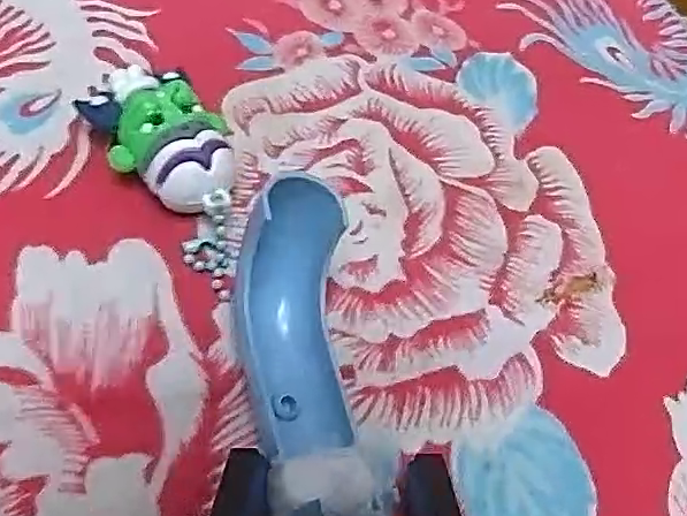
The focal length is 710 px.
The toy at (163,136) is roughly 2.3 cm across.
